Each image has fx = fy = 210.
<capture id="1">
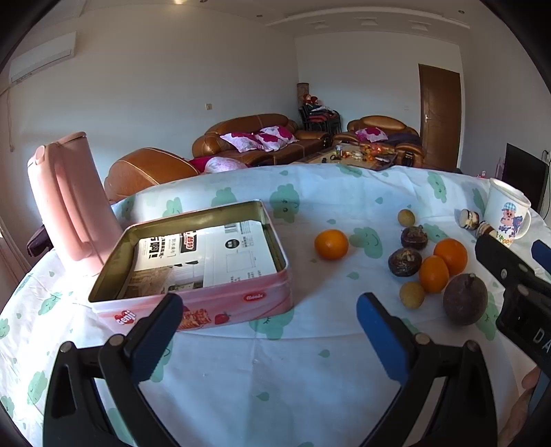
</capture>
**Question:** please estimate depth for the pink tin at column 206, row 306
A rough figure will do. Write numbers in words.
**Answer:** sixteen centimetres

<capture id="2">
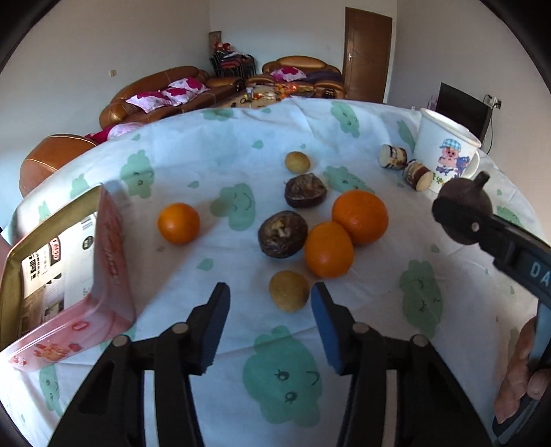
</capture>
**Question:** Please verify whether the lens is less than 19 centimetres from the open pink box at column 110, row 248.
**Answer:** yes

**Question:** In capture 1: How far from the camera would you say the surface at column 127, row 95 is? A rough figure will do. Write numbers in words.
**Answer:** one hundred fifty-three centimetres

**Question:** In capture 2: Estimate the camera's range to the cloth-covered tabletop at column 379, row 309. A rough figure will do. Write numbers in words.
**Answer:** thirteen centimetres

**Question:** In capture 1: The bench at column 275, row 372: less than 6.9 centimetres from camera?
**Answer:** no

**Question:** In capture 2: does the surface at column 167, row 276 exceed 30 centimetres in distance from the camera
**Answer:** no

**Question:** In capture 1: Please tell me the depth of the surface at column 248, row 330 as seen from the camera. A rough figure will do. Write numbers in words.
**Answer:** seventeen centimetres

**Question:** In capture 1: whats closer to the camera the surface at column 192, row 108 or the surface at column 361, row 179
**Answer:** the surface at column 361, row 179

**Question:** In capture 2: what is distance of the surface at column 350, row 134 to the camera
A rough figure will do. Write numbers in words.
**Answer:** twenty-six centimetres

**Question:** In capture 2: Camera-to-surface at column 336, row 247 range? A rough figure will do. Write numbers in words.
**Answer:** thirteen centimetres

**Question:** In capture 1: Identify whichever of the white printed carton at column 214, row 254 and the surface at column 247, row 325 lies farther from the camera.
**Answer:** the white printed carton at column 214, row 254

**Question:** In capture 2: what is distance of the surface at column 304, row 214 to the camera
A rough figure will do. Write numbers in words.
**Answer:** nineteen centimetres

